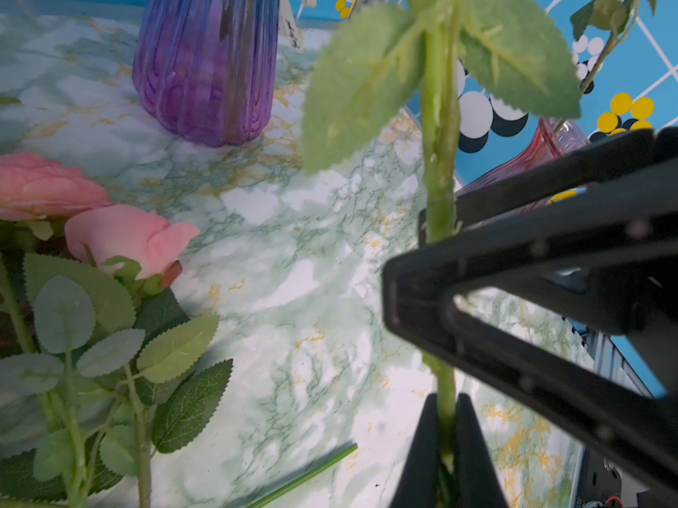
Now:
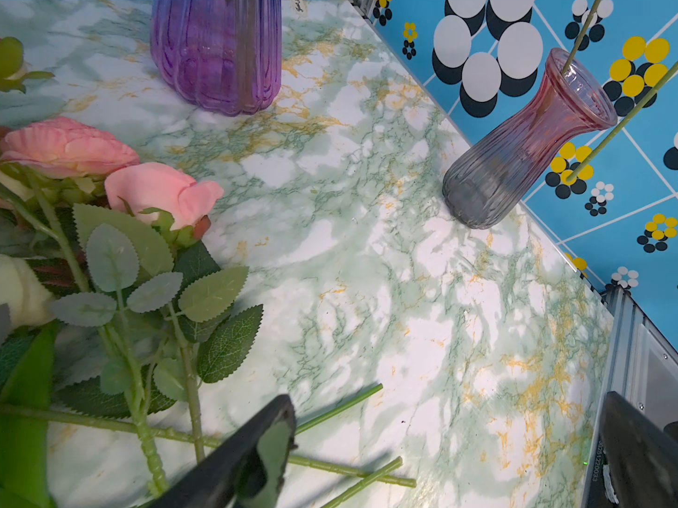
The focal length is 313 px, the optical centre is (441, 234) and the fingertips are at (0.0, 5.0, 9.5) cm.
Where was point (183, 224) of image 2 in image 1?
[151, 273]
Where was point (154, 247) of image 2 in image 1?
[115, 299]
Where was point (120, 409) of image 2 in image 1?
[55, 490]
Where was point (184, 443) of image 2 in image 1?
out of view
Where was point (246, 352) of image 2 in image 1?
[210, 415]
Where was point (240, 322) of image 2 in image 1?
[206, 380]
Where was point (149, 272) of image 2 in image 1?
[106, 328]
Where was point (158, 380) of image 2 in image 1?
[104, 453]
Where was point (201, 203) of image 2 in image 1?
[173, 247]
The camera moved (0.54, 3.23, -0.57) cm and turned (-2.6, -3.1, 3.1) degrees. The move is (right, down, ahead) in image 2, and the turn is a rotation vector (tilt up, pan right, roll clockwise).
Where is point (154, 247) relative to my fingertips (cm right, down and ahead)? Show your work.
Same point in image 1: (115, 299)
Lens distortion: small
Without the rotation = (115, 299) rotated by (2.6, 3.1, -3.1) degrees = (154, 297)
Shift in y = 297 - 247 = 50 px
Pixels from centre = 297 - 234 = 63 px
Depth = (focal length * move down - pixels from centre * move ahead) / shift = (313 * 3.23 - 63 * (-0.57)) / 50 = (1010.99 - (-35.91)) / 50 = 1046.9 / 50 = 20.9 cm
Right of the camera ≈ -19.3 cm
Down from the camera ≈ 0.8 cm
Offset = (right, down, depth) - fingertips = (-19.3, 0.8, 20.9) - (0.0, 5.0, 9.5) = (-19.3, -4.2, 11.4) cm
Between the fingers? no
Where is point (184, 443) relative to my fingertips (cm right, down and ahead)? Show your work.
Same point in image 1: out of view, so can't triangulate
Depth ≈ 21.0 cm
Right of the camera ≈ -17.3 cm
Down from the camera ≈ 13.2 cm
Offset = (right, down, depth) - fingertips = (-17.3, 13.2, 21.0) - (0.0, 5.0, 9.5) = (-17.3, 8.2, 11.5) cm
Between the fingers? no
